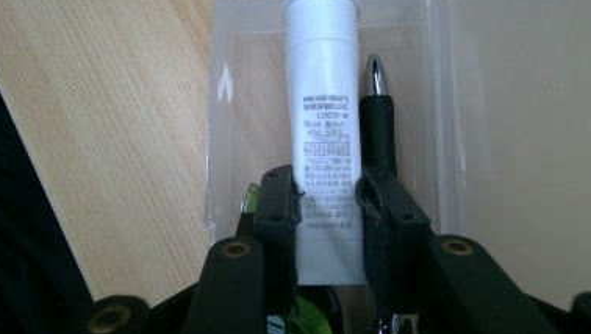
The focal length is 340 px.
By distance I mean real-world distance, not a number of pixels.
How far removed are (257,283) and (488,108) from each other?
105 millimetres

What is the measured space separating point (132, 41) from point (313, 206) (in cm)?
11.0

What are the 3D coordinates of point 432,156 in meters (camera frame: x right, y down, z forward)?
(0.048, -0.004, 0.120)

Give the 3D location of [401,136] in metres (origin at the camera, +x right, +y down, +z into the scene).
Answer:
(0.038, -0.011, 0.122)

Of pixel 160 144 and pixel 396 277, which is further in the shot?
pixel 160 144

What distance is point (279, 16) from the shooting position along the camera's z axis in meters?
0.133

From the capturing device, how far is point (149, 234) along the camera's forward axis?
0.424 feet

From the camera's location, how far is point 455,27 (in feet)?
0.407

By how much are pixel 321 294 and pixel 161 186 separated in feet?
0.250

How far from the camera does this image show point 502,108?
11.9 cm

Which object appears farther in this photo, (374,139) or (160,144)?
(160,144)

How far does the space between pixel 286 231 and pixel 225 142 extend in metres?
0.069

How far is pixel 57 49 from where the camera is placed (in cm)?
14.3

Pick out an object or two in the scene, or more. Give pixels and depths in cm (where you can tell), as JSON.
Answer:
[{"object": "black pen", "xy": [376, 117], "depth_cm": 10.3}, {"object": "clear plastic case", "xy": [224, 81]}, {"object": "white tube", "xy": [324, 99]}]

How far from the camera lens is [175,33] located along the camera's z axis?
137 millimetres

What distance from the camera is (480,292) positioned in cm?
5.6

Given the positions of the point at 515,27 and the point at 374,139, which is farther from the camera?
the point at 515,27

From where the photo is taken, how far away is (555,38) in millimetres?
119
